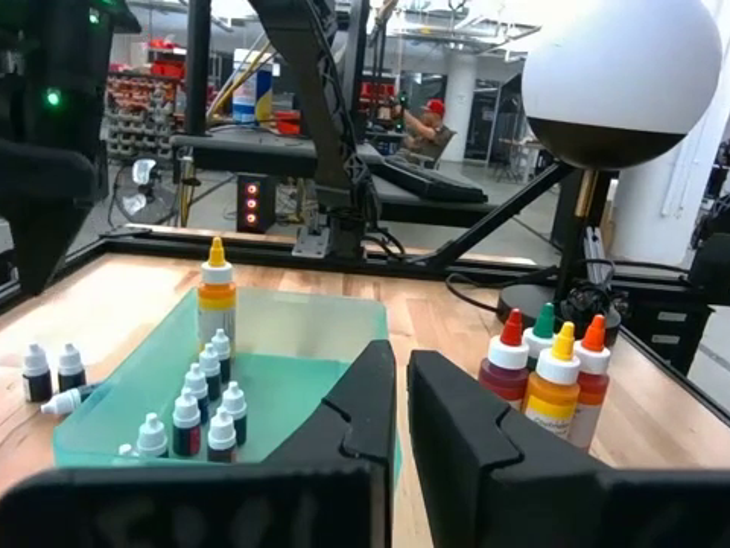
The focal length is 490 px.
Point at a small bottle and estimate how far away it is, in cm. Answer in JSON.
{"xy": [551, 387], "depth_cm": 35.7}
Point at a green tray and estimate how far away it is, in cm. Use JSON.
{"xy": [304, 334], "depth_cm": 58.8}
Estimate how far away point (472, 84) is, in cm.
437.7
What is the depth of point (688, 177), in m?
3.374
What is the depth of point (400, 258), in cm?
100.9
